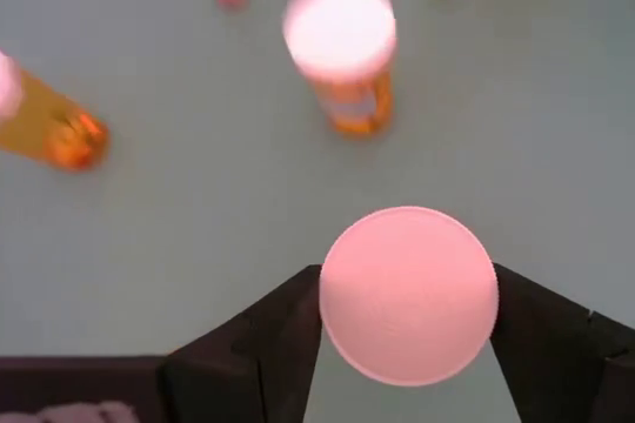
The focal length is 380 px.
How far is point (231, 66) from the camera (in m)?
0.23
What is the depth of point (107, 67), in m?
0.24
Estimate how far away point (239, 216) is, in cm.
20.7
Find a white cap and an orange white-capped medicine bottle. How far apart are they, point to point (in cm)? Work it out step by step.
White cap: at (2, 75), depth ≈ 16.7 cm
Orange white-capped medicine bottle: at (340, 31), depth ≈ 15.2 cm
Gap across the image ≈ 15.1 cm
Depth gap = 16.7 - 15.2 = 1.5 cm
Straight-line distance = sqrt(gap across the image^2 + depth gap^2) = sqrt(15.1^2 + 1.5^2) = 15.2 cm
